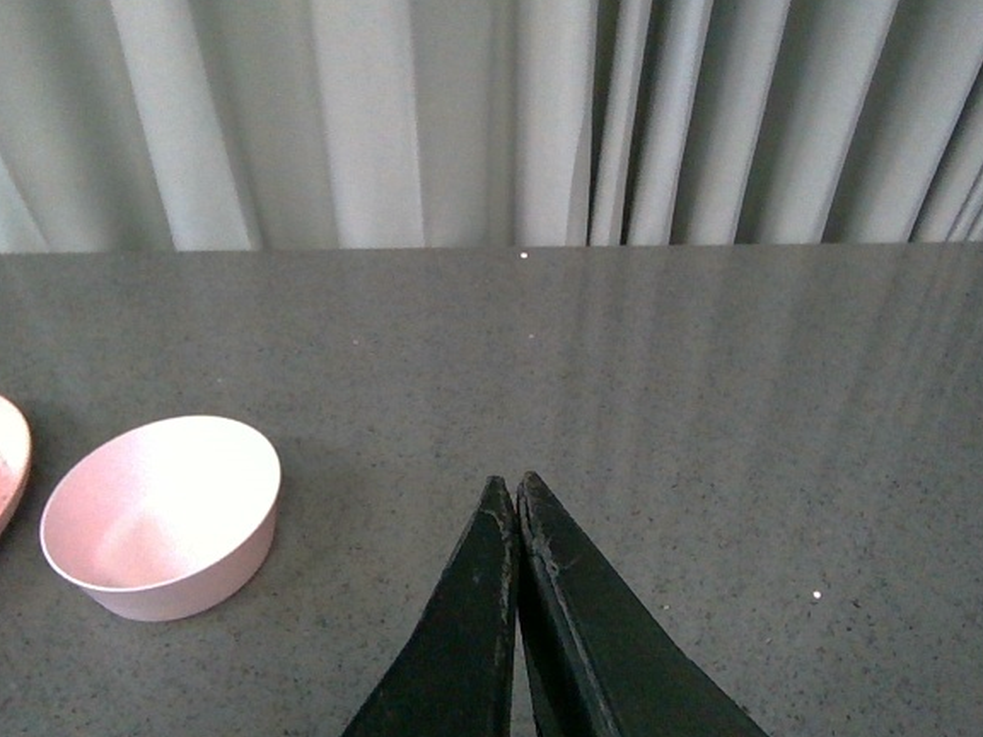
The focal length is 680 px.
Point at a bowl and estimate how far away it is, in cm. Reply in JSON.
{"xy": [157, 524], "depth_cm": 39.7}
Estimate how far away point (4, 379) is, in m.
0.523
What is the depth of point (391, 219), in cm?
69.8
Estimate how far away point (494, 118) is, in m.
0.645
